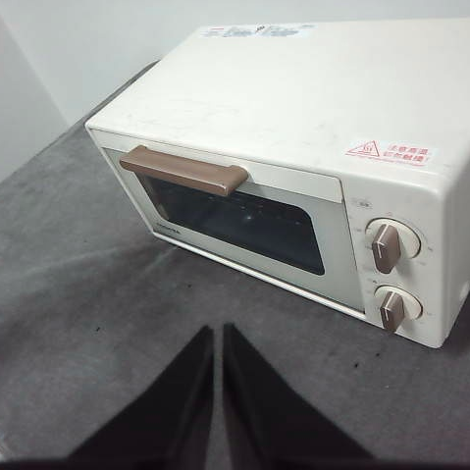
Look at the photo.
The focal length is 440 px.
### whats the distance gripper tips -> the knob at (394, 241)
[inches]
Close to 7.9in.

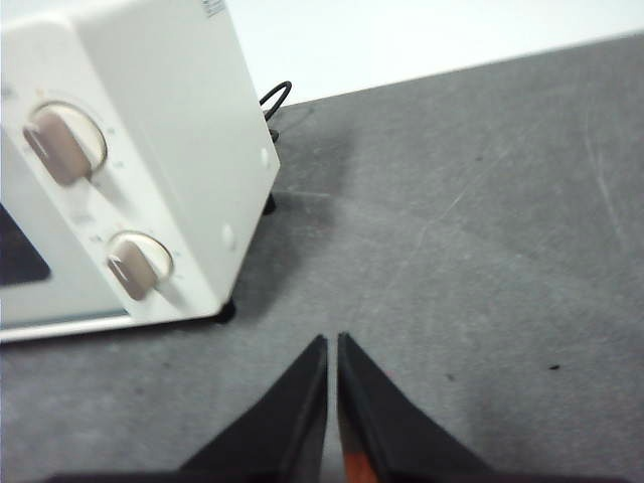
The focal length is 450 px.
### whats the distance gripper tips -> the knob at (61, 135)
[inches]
Close to 6.8in.

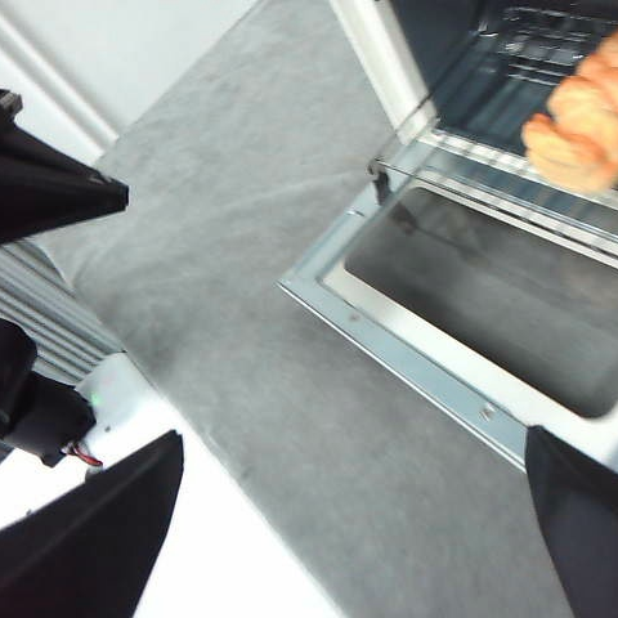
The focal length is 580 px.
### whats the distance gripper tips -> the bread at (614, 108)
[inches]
Close to 9.9in.

